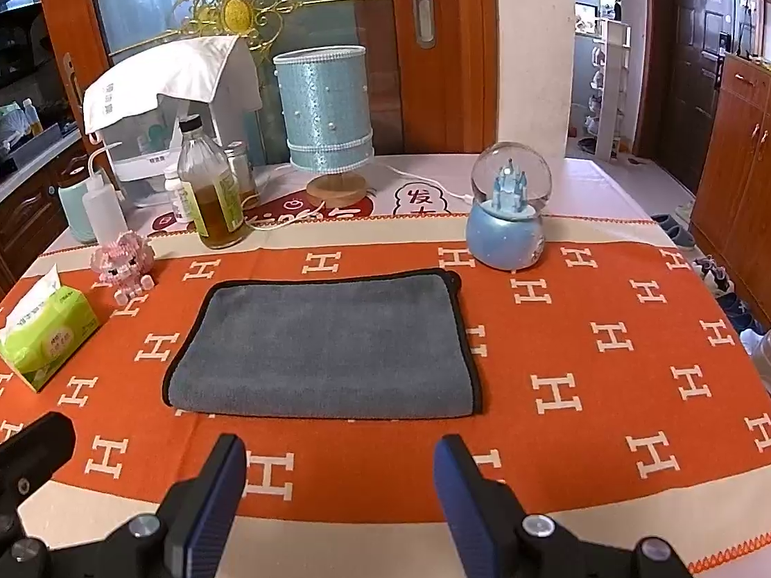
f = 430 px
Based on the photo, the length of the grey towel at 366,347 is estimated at 29.3 cm.
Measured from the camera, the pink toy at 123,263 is 51.7 cm away.
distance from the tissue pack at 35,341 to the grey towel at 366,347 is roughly 39.5 cm
